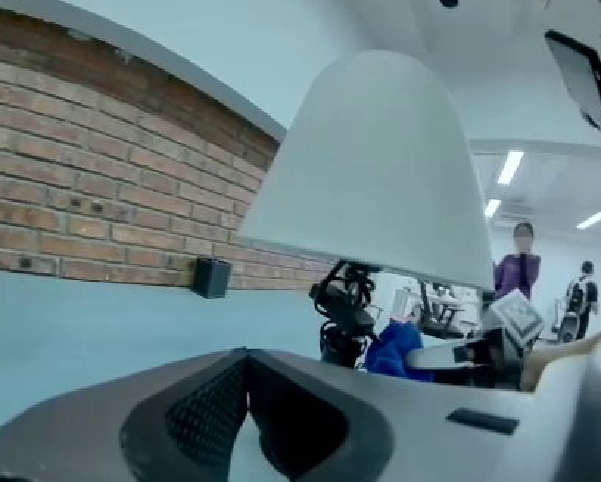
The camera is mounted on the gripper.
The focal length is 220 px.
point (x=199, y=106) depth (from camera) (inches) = 26.1
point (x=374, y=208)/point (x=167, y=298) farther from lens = point (x=167, y=298)
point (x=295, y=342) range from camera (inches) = 20.0
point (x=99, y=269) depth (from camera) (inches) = 18.2
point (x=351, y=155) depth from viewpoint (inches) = 5.5
